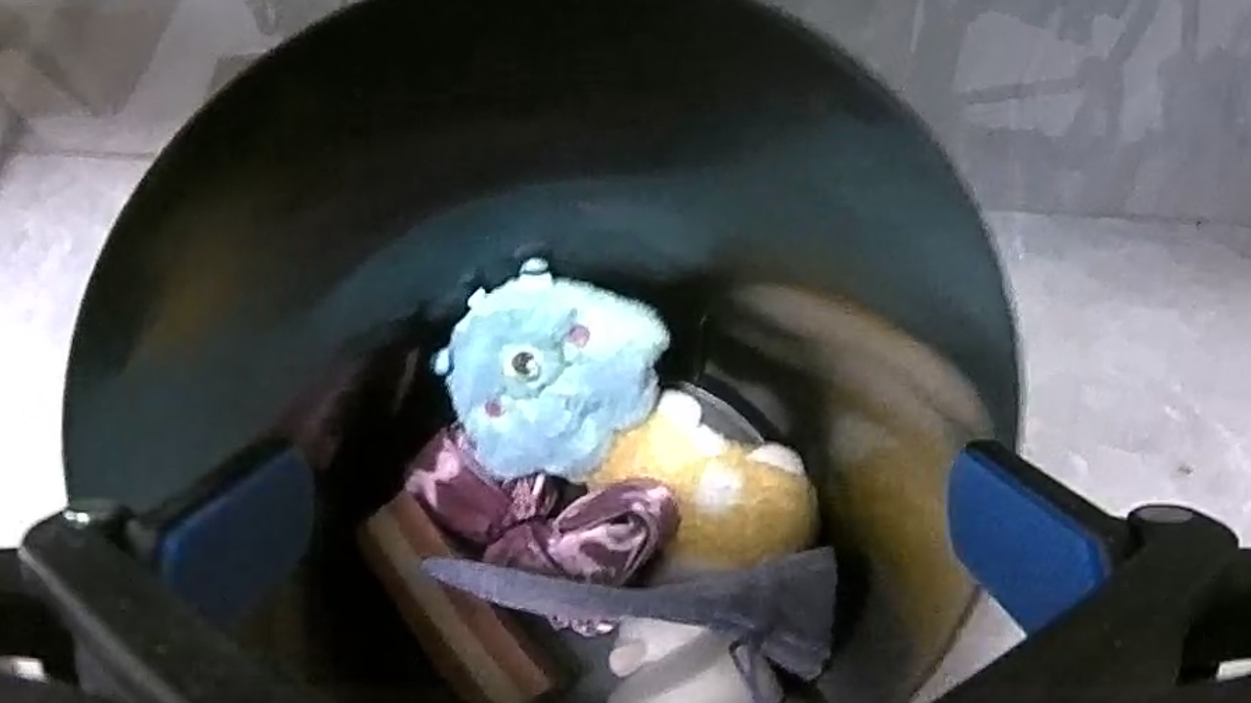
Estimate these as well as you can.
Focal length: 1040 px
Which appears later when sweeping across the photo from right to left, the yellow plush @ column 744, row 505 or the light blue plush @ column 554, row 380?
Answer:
the light blue plush
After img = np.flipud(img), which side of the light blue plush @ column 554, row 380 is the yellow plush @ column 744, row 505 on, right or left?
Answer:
right
